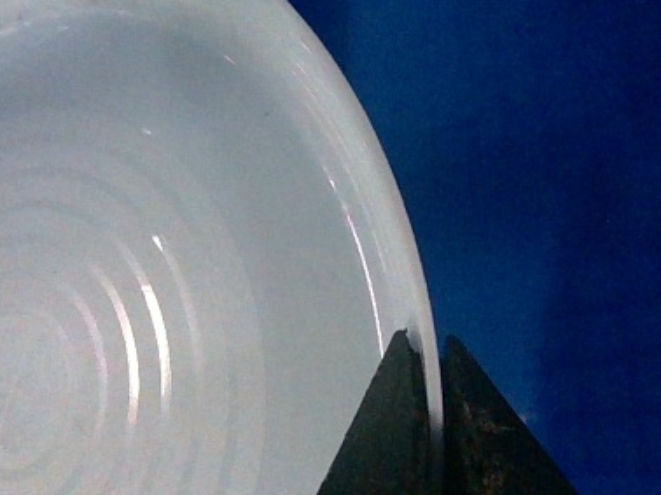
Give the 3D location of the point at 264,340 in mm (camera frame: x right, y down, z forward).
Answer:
(-11, 15, 119)

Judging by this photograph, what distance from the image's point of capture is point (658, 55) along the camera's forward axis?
0.311m

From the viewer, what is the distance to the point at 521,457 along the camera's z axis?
75 millimetres

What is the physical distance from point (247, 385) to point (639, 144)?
0.250m

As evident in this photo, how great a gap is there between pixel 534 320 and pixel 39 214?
23.8cm

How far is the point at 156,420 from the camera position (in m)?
0.126

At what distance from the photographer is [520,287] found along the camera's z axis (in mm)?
328

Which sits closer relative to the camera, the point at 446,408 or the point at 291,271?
the point at 446,408

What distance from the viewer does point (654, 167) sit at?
11.80 inches

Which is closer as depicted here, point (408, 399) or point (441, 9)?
point (408, 399)

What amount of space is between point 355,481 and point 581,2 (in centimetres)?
33.5

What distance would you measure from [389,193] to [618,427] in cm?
24.2

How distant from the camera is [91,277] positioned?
134 mm

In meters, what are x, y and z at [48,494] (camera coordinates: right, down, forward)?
(-0.051, 0.045, 0.132)

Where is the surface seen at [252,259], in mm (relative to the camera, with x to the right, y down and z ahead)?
(-13, 2, 121)

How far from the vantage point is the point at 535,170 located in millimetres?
335

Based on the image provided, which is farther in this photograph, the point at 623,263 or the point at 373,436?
the point at 623,263

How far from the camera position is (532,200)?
333 mm

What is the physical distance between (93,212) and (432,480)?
0.270 feet

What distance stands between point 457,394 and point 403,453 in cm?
1.2

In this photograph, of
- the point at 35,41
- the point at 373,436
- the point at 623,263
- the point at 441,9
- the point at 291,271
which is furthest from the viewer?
the point at 441,9

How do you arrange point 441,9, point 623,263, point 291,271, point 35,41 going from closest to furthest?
point 291,271 → point 35,41 → point 623,263 → point 441,9

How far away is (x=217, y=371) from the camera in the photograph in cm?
12.3
